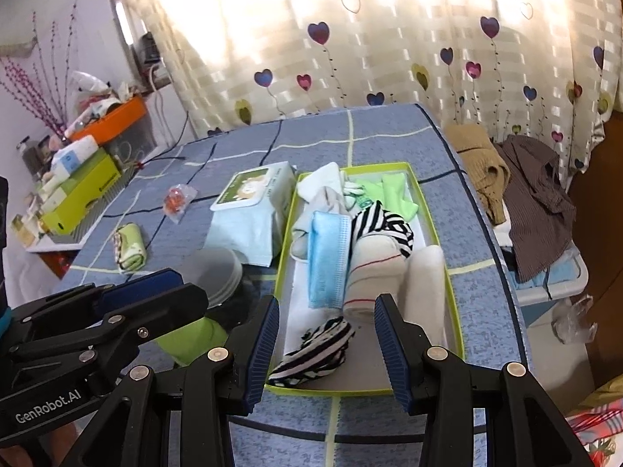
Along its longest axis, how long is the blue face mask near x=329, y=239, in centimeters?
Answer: ~8.3 centimeters
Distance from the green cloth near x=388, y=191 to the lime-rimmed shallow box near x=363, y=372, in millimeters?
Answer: ~212 millimeters
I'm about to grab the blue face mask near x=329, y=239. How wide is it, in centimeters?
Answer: ~3.4 centimeters
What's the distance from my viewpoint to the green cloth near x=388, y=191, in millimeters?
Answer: ~326 millimeters
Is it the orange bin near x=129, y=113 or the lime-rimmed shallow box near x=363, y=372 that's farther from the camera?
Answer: the orange bin
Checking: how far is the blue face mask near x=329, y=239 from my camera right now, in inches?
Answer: ~8.9 inches
